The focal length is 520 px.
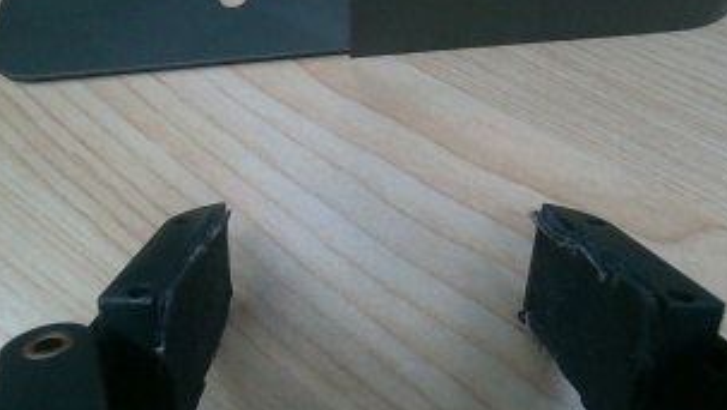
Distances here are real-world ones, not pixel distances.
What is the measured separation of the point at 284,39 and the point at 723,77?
117mm

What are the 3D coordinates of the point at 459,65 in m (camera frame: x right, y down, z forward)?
(0.026, -0.037, 0.144)

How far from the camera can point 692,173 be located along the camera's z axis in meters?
0.127

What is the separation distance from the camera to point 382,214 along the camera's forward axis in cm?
11.9

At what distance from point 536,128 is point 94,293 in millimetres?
110

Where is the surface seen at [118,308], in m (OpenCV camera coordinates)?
(-0.030, 0.013, 0.061)

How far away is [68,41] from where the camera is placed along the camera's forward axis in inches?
5.64

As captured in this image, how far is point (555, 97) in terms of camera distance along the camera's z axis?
13.9 centimetres

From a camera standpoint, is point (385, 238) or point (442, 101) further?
point (442, 101)

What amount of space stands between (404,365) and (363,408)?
11mm

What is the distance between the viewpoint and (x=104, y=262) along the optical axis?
110 mm

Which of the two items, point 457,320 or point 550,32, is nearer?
point 457,320

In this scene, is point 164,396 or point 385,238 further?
point 385,238

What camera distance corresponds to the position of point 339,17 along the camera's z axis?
0.150 metres

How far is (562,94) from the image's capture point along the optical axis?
0.458 feet

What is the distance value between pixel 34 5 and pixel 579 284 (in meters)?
0.166

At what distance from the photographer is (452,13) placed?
0.445 ft

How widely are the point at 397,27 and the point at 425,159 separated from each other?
0.037m

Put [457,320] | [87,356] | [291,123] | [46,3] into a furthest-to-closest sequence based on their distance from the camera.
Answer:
[46,3], [291,123], [457,320], [87,356]

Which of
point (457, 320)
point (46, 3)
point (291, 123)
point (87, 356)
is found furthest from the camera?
point (46, 3)

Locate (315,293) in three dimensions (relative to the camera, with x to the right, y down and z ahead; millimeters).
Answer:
(-10, 19, 108)

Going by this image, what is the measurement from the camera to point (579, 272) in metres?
0.075

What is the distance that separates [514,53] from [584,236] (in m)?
0.084
